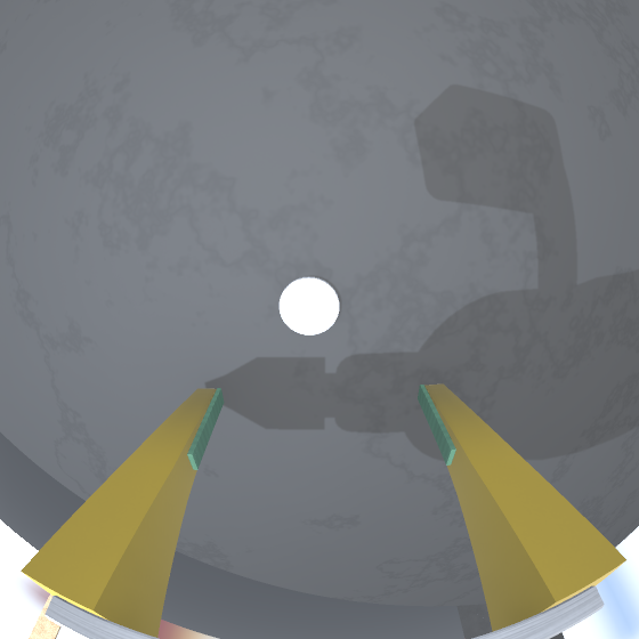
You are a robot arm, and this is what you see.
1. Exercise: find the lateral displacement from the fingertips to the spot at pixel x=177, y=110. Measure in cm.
About 4.6 cm to the left, I think.
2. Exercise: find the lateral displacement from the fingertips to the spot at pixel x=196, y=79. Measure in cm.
About 4.0 cm to the left, I think.
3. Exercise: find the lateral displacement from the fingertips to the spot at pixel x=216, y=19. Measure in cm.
About 3.5 cm to the left, I think.
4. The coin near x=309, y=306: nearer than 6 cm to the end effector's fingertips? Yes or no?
Yes
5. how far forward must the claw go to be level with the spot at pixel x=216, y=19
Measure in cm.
The spot at pixel x=216, y=19 is 0.7 cm ahead.
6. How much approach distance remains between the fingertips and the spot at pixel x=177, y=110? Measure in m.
0.006 m.
